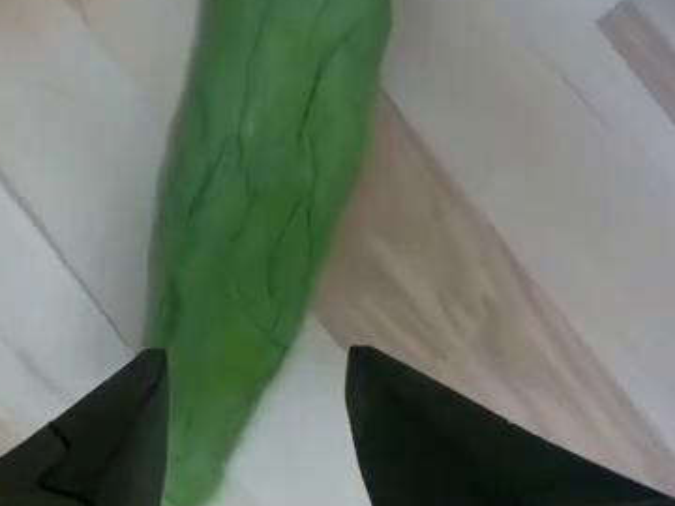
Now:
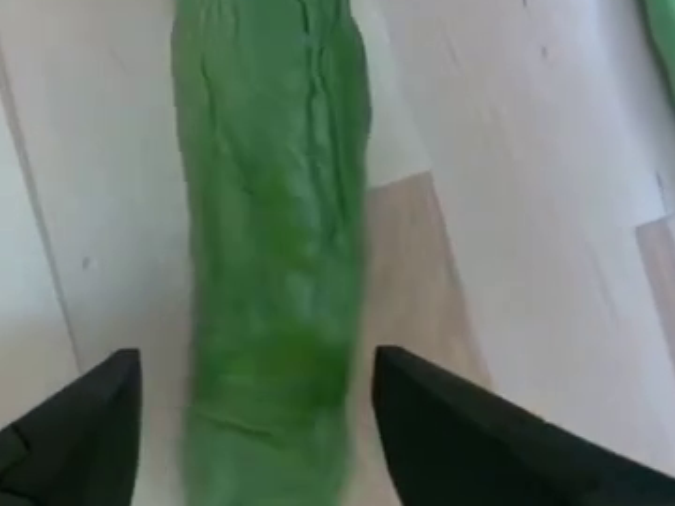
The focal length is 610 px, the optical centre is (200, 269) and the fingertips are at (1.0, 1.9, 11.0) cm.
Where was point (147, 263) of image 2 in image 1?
[148, 246]
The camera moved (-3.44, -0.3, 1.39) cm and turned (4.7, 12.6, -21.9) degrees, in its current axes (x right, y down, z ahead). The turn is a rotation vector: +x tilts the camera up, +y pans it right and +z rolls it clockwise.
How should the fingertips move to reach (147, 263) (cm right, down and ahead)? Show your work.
Same point in image 1: (148, 246)
Lens distortion: small
Corrected for the turn = (148, 246) rotated by (-4.7, -12.6, 21.9) degrees = (15, 250)
Parallax in x = 15 − 147 = -132 px
Pixels from centre = 15 − 200 = -185 px
Depth = (focal length × move right − pixels from centre × move ahead) ÷ parallax = (610 × (-3.44) − (-185) × 1.39) ÷ (-132) = (-2098.4 − (-257.15)) ÷ (-132) = -1841.25 ÷ (-132) = 13.9 cm
Right of the camera = (x − centre x) × depth ÷ focal length = (147 − 200) × 13.9 ÷ 610 = -1.2 cm
Down from the camera = (y − centre y) × depth ÷ focal length = (263 − 269) × 13.9 ÷ 610 = -0.1 cm
Offset = (right, down, depth) − fingertips = (-1.2, -0.1, 13.9) − (1.0, 1.9, 11.0) = (-2.2, -2.0, 2.9) cm
Is that point where the fingertips would close? no
